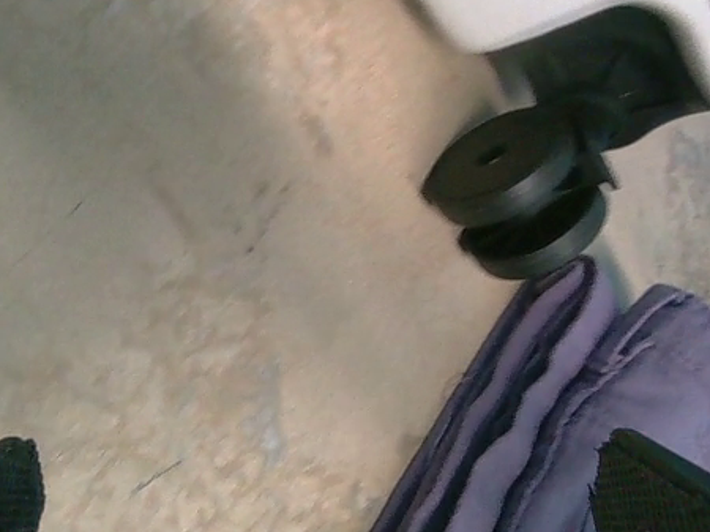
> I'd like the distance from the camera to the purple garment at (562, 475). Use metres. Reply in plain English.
Close to 0.245 m.
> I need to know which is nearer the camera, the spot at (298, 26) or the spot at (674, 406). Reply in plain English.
The spot at (298, 26) is closer to the camera.
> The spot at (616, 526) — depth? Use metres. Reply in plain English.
Around 0.091 m.
